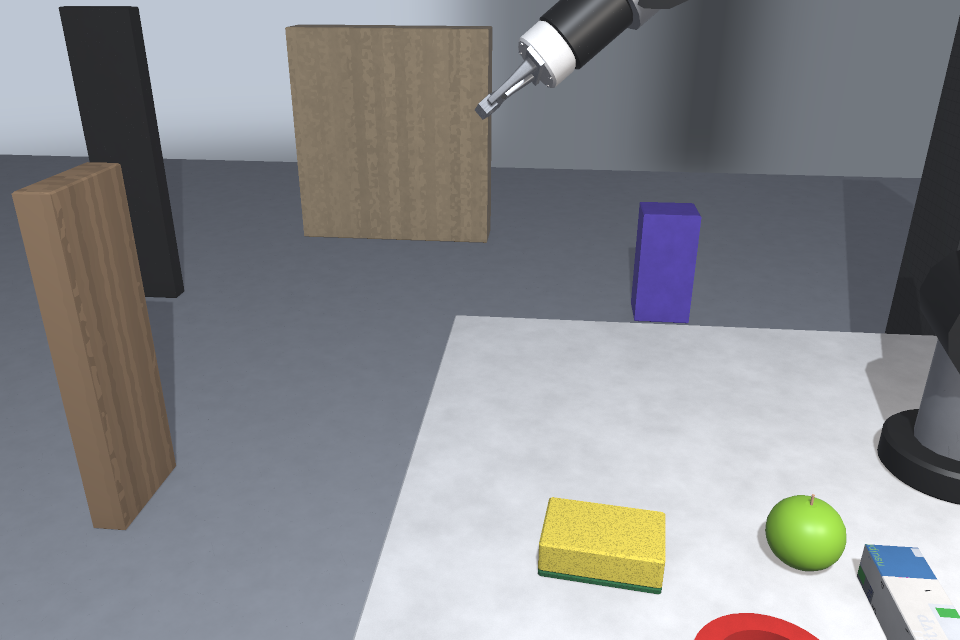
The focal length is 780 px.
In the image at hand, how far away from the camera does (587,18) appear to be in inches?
30.77

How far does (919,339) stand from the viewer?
113.8cm

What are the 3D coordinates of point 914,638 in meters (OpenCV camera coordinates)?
(0.322, 0.236, 0.581)

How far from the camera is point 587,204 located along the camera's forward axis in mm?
4370

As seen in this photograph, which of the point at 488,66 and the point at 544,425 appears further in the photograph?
the point at 488,66

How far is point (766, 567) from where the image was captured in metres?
0.70

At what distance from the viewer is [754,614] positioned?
0.62m

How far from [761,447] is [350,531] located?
1178 mm

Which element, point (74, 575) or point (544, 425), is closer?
point (544, 425)

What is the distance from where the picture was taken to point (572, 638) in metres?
0.63

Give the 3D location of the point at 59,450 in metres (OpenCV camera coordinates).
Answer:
(-1.138, 0.353, 2.122)

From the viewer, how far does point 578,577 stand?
681mm

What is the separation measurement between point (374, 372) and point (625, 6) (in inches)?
74.11

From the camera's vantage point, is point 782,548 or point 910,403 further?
point 910,403

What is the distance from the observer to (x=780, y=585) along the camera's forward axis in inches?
26.82

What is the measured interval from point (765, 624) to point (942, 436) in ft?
1.09

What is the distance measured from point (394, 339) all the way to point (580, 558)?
213.3cm
